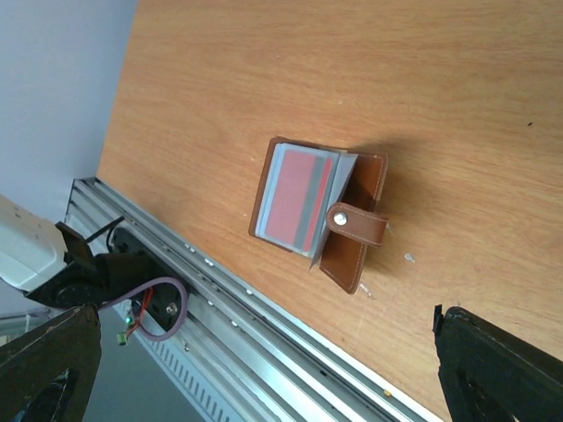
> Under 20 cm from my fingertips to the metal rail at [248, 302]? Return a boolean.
False
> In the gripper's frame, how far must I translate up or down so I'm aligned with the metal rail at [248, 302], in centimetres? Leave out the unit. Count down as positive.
19.8
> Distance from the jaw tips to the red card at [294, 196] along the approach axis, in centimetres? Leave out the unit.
23.4
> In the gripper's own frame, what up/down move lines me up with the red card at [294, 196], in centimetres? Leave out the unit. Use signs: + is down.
7.5
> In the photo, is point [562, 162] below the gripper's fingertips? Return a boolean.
False
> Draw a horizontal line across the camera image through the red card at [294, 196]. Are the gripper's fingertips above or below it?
Below
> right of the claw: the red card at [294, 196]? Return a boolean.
True
